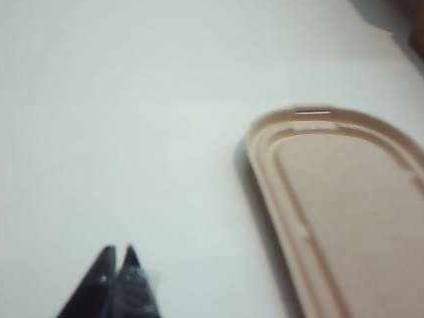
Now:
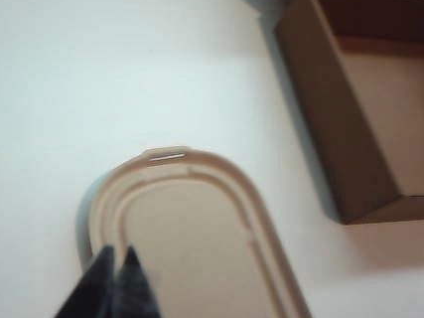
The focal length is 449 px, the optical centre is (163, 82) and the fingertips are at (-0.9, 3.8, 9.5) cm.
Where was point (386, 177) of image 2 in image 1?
out of view
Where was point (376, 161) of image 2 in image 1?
out of view
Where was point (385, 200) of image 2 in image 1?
out of view
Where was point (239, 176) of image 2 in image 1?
[391, 130]
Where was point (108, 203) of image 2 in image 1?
[260, 141]
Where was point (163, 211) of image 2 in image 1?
[315, 152]
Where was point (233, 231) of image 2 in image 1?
[393, 171]
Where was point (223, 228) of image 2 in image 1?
[382, 168]
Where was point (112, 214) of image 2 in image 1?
[265, 148]
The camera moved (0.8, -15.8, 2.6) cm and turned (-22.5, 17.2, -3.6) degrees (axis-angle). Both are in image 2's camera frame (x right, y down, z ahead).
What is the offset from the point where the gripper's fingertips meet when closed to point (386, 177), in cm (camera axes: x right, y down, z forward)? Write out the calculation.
Match in image 1: out of view, so can't triangulate
Depth by eye ≈ 29.3 cm
Right of the camera ≈ 14.4 cm
Down from the camera ≈ 6.1 cm
From the fingertips = (right, down, depth) − fingertips = (14.4, 6.1, 29.3) − (-0.9, 3.8, 9.5) = (15.3, 2.3, 19.8) cm
Between the fingers? no
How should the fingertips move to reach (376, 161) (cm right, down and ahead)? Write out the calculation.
Match in image 1: out of view, so can't triangulate
Depth by eye ≈ 30.0 cm
Right of the camera ≈ 14.1 cm
Down from the camera ≈ 5.2 cm
From the fingertips = (right, down, depth) − fingertips = (14.1, 5.2, 30.0) − (-0.9, 3.8, 9.5) = (15.0, 1.4, 20.5) cm
Between the fingers? no
